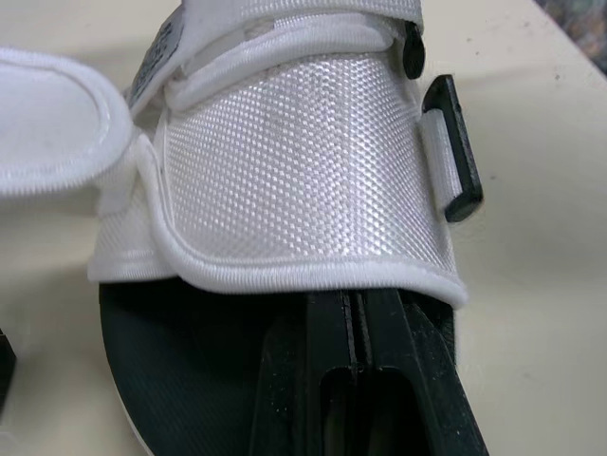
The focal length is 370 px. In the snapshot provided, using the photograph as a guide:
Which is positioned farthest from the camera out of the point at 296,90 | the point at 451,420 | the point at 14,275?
the point at 14,275

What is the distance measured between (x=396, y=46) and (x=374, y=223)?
0.169 feet

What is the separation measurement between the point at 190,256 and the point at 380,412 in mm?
50

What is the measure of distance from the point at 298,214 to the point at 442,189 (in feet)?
0.11

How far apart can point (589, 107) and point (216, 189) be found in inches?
6.21

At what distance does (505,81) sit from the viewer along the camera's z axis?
0.533ft

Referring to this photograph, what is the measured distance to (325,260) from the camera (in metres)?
0.07

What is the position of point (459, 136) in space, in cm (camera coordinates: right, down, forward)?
(3.5, -2.1, 8.4)

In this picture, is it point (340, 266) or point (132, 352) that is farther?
point (132, 352)

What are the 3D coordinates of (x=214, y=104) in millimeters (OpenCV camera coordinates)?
(-23, -32, 95)

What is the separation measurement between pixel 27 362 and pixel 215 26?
10.8cm

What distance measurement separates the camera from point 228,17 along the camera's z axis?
91 millimetres

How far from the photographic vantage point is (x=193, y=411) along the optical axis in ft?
0.29

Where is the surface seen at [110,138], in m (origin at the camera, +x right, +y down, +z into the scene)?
(-0.047, -0.022, 0.089)

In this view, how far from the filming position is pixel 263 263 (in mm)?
73

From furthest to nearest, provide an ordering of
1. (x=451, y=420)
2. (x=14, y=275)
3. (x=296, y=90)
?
(x=14, y=275) → (x=296, y=90) → (x=451, y=420)

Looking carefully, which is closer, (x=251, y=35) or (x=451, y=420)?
(x=451, y=420)

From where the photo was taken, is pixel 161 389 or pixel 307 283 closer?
pixel 307 283

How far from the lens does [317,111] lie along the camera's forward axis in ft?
0.27

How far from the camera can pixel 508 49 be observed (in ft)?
0.58

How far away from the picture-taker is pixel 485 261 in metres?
0.12

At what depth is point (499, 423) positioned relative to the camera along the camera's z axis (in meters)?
0.09
